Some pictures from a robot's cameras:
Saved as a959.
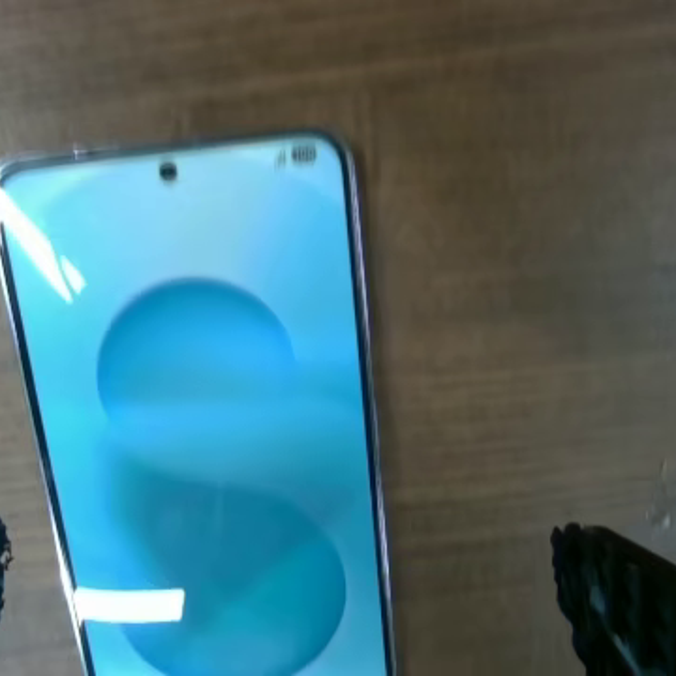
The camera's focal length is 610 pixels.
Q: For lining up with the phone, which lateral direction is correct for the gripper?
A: Left
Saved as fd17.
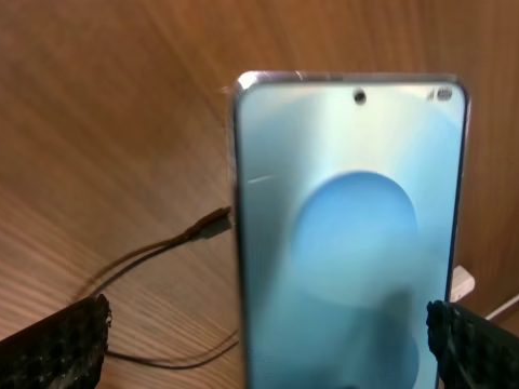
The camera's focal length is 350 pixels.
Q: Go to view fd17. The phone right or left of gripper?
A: Right
